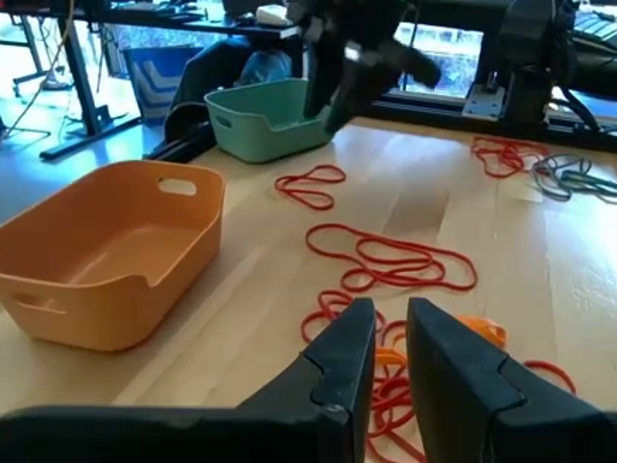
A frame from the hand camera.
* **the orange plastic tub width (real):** 15 cm
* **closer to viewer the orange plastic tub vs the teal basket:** the orange plastic tub
